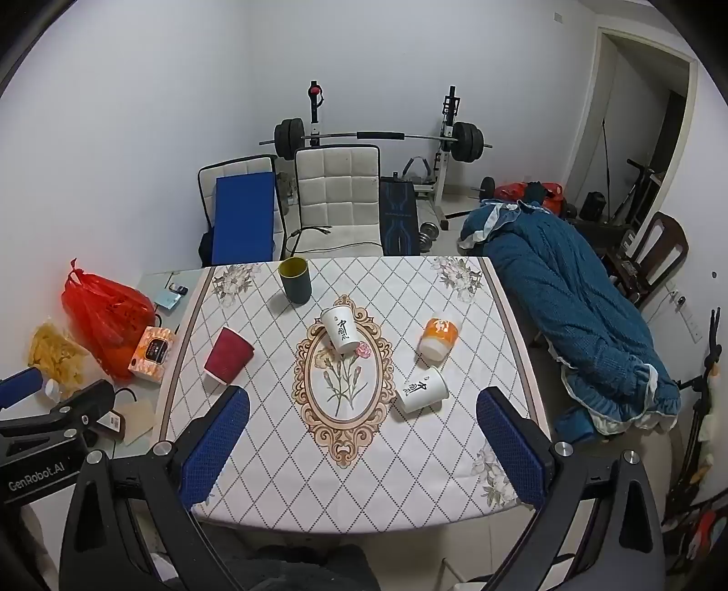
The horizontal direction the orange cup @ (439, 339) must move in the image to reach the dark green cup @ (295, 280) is left.
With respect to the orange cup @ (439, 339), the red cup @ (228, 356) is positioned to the left in the frame.
